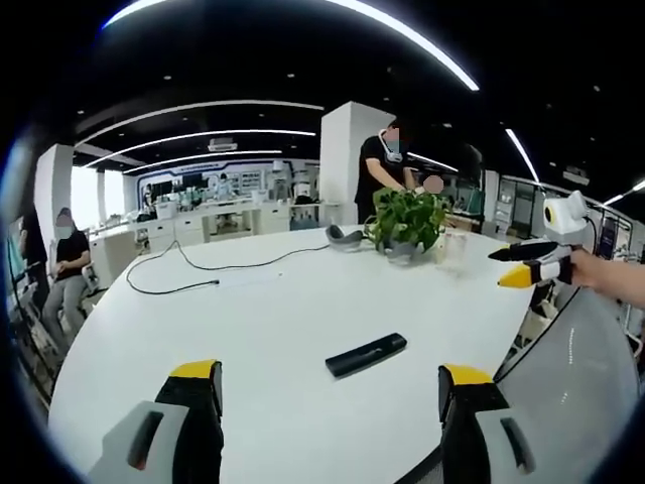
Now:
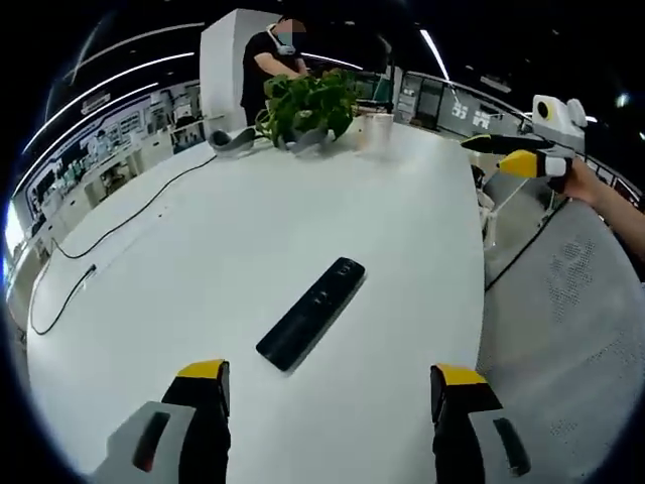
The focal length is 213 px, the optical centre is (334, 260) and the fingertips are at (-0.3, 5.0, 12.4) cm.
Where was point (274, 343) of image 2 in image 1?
[337, 362]
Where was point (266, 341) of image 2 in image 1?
[333, 359]
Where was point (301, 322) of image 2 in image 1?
[357, 357]
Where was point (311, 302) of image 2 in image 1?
[368, 350]
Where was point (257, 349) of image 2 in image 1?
[326, 361]
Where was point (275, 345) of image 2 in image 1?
[337, 363]
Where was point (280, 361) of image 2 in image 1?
[335, 372]
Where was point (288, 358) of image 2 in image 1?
[341, 372]
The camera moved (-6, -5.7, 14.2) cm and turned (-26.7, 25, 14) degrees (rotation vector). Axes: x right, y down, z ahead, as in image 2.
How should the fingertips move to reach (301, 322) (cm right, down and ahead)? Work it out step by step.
Same point in image 1: (357, 357)
Lens distortion: too large to triangulate
Depth: about 20.1 cm
Right of the camera = (x - centre x) * depth / focal length = (301 - 334) * 20.1 / 213 = -3.1 cm
Down from the camera = (y - centre y) * depth / focal length = (322 - 260) * 20.1 / 213 = 5.9 cm
From the fingertips = (right, down, depth) - fingertips = (-3.1, 5.9, 20.1) - (-0.3, 5.0, 12.4) = (-2.8, 0.9, 7.7) cm
Is that point where the fingertips would close? no
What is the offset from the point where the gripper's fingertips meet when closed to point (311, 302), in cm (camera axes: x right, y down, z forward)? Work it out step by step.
Same point in image 1: (368, 350)
Lens distortion: too large to triangulate
Depth: about 21.7 cm
Right of the camera = (x - centre x) * depth / focal length = (311 - 334) * 21.7 / 213 = -2.3 cm
Down from the camera = (y - centre y) * depth / focal length = (302 - 260) * 21.7 / 213 = 4.3 cm
From the fingertips = (right, down, depth) - fingertips = (-2.3, 4.3, 21.7) - (-0.3, 5.0, 12.4) = (-2.0, -0.7, 9.3) cm
Is that point where the fingertips would close? no
